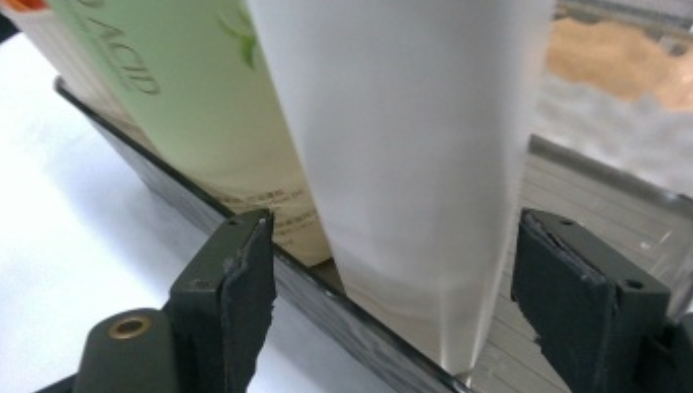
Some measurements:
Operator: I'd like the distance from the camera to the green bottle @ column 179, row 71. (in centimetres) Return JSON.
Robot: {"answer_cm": 11.7}
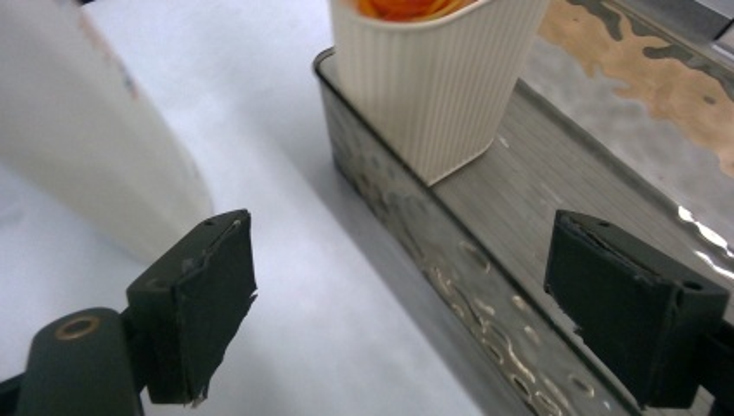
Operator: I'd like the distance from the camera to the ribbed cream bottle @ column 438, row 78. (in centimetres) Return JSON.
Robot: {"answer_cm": 14.7}
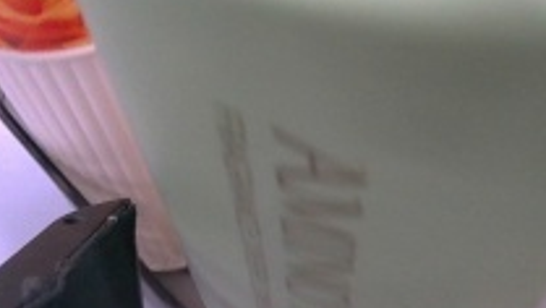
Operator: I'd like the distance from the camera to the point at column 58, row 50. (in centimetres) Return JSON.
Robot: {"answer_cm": 12.6}
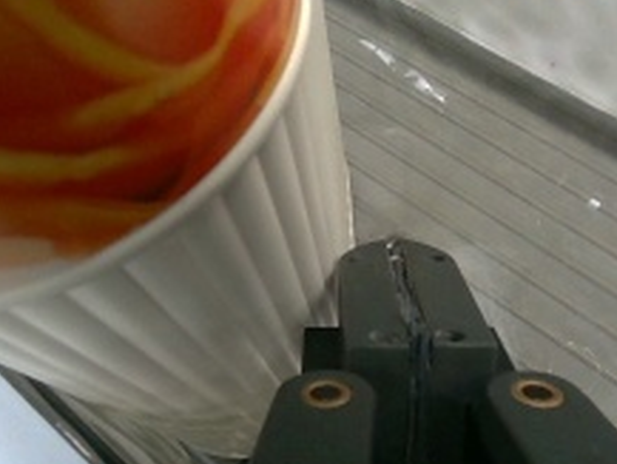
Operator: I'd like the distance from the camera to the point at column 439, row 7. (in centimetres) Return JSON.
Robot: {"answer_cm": 20.0}
